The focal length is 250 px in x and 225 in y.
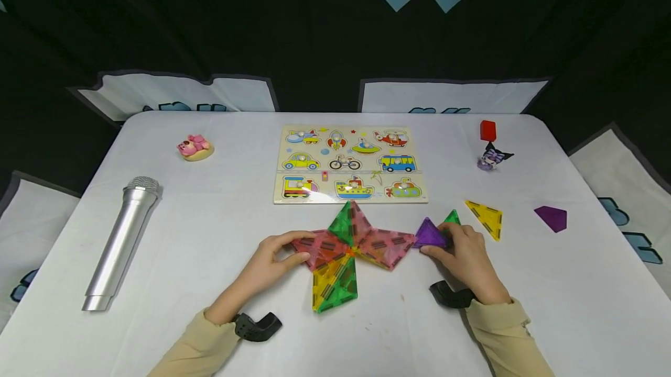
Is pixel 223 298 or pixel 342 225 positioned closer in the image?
pixel 223 298

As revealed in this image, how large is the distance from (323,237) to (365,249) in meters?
0.074

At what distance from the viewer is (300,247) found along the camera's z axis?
1.341 feet

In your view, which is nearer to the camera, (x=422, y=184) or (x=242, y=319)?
(x=242, y=319)

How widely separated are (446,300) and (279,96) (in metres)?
0.546

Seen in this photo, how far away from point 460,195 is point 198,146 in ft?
1.739

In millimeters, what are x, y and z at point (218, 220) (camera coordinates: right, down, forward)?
(-222, 65, 455)

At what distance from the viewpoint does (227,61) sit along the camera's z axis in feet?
1.645

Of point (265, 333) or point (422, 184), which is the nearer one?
point (265, 333)

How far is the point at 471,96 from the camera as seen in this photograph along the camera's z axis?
23.56 inches

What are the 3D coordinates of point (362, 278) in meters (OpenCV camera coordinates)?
(0.031, 0.161, 0.407)

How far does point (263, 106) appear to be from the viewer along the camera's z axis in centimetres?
59.7

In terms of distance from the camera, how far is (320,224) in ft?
1.479

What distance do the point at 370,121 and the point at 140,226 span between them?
508 mm

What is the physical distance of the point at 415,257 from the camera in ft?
1.414

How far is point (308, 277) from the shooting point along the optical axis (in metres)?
0.401

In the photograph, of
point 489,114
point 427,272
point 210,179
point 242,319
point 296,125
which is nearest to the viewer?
point 242,319

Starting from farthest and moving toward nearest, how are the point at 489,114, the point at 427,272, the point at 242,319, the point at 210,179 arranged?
1. the point at 489,114
2. the point at 210,179
3. the point at 427,272
4. the point at 242,319

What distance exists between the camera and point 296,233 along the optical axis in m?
0.385

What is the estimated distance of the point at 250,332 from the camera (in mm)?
327

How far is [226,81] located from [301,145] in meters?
0.211

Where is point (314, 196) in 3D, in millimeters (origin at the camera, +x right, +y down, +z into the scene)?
(-53, 18, 482)

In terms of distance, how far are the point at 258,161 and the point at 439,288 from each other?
0.416 meters
